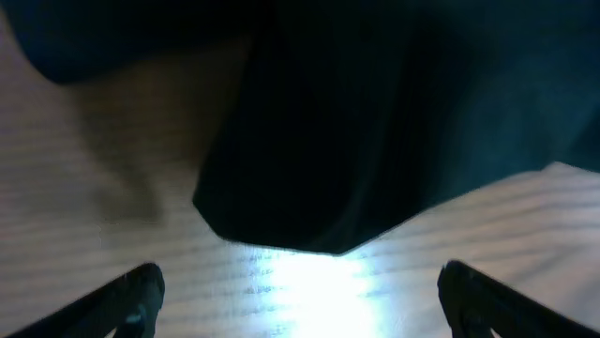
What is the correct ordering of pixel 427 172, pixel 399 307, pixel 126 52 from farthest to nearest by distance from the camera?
pixel 399 307, pixel 427 172, pixel 126 52

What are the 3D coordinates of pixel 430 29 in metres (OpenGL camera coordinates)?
(0.045, 0.049, -0.106)

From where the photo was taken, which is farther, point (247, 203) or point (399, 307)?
point (399, 307)

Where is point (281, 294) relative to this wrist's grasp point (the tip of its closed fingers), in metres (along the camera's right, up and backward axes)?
(-0.008, -0.019, -0.033)

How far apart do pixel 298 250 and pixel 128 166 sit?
0.070 metres

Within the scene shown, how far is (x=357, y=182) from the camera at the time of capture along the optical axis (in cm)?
11.8

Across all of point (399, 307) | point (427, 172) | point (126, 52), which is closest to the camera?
point (126, 52)

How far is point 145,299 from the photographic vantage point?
0.274 ft

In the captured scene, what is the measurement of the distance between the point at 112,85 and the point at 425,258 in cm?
13.9

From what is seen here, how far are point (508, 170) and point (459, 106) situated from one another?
0.039 metres

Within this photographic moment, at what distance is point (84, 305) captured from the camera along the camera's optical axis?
64 millimetres

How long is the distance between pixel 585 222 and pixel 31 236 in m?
0.233

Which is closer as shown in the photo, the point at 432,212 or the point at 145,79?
the point at 145,79

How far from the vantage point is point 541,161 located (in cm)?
12.9

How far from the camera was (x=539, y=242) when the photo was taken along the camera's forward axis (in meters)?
0.142

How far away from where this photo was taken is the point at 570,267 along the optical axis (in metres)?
0.149

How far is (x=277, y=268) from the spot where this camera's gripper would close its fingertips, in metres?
0.032

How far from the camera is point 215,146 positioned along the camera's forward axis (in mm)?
108

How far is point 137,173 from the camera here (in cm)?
10.7

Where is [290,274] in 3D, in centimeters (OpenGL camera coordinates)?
(-0.5, -4.4, -12.7)

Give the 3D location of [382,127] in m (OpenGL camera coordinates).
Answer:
(0.030, 0.016, -0.114)

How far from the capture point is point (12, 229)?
10.5cm

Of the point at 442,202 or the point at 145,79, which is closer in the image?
the point at 145,79

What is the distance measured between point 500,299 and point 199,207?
0.096 m

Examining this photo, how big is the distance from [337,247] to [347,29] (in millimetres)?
82

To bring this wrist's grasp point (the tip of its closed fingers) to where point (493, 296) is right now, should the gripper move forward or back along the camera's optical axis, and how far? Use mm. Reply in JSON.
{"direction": "back", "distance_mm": 24}

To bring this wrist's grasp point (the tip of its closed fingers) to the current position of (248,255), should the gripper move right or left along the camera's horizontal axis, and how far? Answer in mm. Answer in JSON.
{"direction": "left", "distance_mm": 20}
